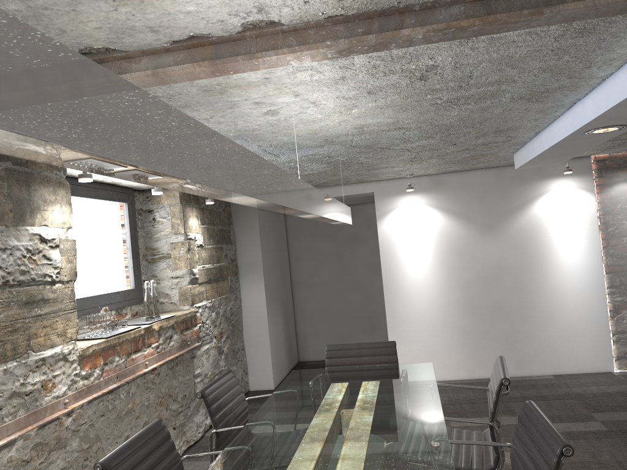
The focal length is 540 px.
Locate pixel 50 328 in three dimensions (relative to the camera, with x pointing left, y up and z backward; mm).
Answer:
(1369, -486, -2827)

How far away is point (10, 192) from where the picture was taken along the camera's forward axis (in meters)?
2.64

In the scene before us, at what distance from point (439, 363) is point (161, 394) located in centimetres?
295

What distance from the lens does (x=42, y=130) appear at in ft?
1.74

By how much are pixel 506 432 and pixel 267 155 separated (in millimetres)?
2681

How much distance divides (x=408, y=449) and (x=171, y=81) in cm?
156

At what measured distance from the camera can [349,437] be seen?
7.32ft

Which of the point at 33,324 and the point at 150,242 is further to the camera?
the point at 150,242

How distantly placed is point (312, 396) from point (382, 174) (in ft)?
9.38

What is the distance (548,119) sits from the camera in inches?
131

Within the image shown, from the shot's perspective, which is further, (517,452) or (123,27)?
(517,452)

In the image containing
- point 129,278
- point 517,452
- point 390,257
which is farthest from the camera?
point 390,257

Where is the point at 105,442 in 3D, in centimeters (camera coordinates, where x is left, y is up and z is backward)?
(123, -123, -322)

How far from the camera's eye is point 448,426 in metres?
4.28

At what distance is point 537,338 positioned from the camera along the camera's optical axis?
549cm

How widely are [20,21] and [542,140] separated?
374 cm

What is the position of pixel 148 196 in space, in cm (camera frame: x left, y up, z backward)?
(145, 34, -476)

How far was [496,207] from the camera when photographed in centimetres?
557

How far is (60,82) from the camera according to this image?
0.57m

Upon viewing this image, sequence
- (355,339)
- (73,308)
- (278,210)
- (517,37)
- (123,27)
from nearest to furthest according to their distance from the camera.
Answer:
1. (123,27)
2. (278,210)
3. (517,37)
4. (73,308)
5. (355,339)

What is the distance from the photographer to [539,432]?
1.84 meters

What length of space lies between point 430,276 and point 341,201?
1.46 meters

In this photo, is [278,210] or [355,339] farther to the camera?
[355,339]
